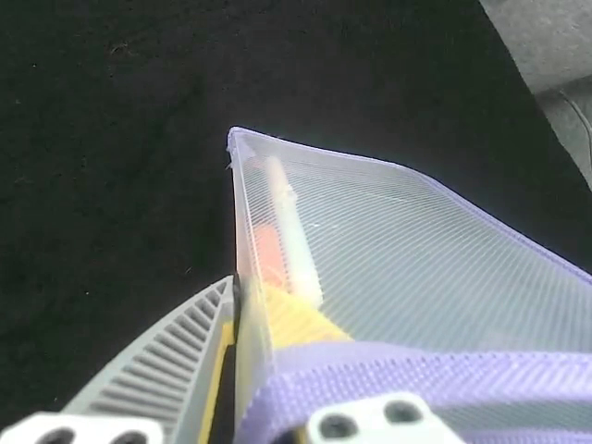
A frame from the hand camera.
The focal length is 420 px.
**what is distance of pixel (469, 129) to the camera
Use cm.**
30.0 cm.

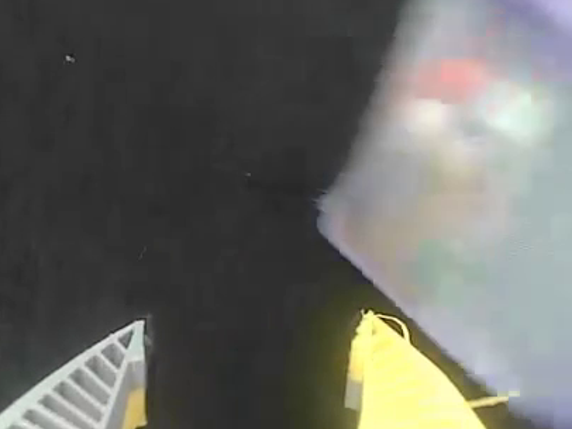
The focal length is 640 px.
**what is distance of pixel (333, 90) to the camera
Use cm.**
31.7 cm.

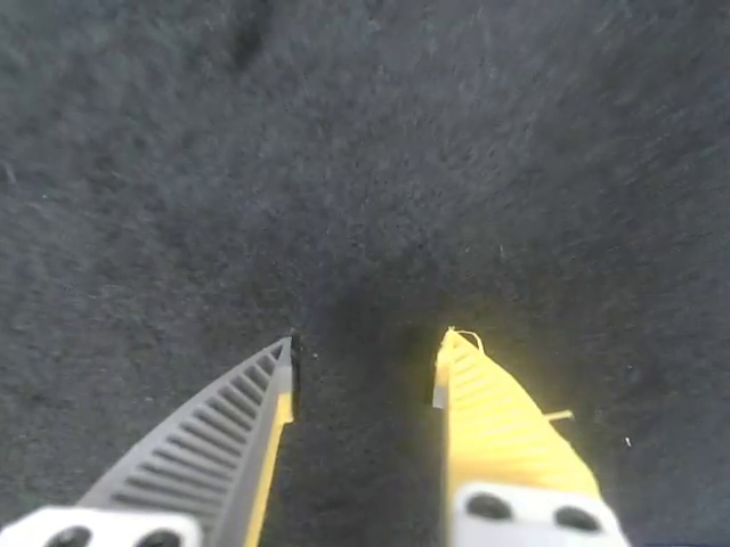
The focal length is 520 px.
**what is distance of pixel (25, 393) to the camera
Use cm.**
15.1 cm.

